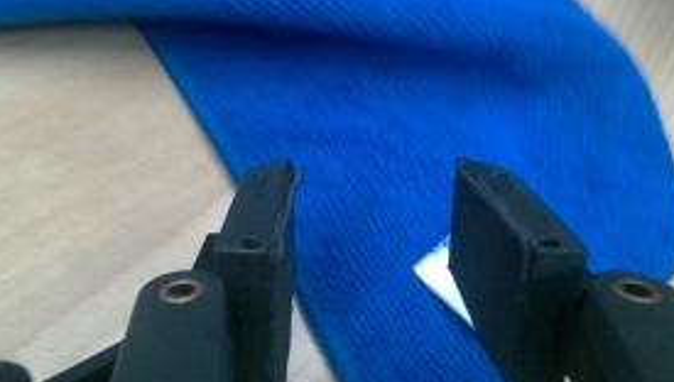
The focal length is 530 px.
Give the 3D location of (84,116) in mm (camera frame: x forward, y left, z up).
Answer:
(149, 72, 21)

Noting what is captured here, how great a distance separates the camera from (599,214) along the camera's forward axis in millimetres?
148

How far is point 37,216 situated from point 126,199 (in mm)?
22

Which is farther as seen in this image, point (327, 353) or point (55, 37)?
point (55, 37)

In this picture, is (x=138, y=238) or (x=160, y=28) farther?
(x=160, y=28)

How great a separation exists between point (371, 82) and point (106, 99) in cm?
7.9

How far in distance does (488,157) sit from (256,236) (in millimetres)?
102

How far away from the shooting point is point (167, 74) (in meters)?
0.160

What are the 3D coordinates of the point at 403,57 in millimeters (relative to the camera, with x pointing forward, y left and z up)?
(168, -21, 42)

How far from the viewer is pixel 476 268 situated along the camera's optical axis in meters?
0.090

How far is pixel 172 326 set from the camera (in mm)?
62

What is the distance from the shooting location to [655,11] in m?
0.212

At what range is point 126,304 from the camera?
0.125m

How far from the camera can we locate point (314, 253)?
13.6 cm

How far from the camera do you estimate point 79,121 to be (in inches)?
5.82

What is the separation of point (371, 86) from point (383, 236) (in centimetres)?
5.0

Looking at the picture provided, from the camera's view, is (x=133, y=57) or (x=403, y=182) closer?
(x=403, y=182)
